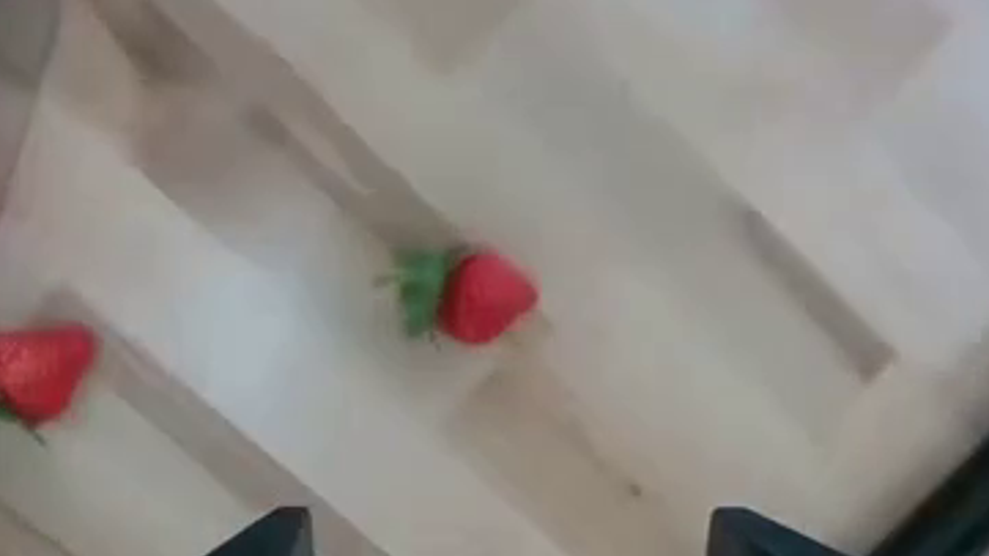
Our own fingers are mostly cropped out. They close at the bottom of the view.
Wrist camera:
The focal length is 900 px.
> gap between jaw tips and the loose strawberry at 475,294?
17.8 centimetres
